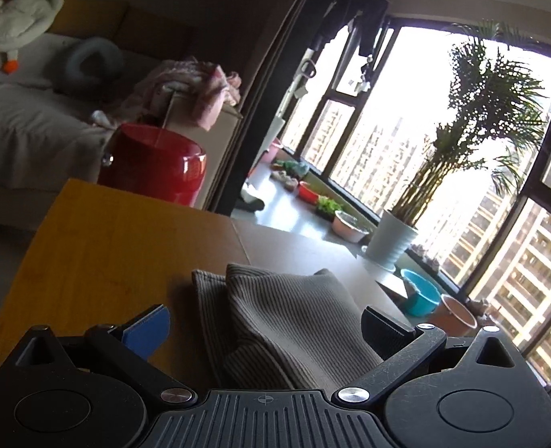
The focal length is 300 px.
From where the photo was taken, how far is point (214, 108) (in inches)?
33.10

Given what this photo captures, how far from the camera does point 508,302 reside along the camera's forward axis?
152.3cm

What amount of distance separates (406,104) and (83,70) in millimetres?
2642

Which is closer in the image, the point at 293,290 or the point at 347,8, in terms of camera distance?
the point at 293,290

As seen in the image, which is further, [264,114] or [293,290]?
[264,114]

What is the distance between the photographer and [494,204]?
1.72 m

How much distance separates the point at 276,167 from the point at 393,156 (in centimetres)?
147.0

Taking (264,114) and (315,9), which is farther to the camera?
(264,114)

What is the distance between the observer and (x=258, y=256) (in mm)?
427

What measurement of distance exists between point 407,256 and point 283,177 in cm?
157.4

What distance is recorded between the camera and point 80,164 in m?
0.76

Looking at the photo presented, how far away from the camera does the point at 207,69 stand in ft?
2.87

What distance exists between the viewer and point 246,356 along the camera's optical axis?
20.8 centimetres

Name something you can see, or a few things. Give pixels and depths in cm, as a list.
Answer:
- red pot (154, 165): 58.1 cm
- potted plant (392, 242): 196.3 cm

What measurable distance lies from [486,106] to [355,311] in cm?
210.6

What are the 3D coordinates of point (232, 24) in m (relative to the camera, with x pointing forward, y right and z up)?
(1.319, -0.216, 1.048)

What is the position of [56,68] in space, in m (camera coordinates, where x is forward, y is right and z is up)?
(0.966, -0.990, 0.731)

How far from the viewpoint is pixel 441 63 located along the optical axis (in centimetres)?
219.4
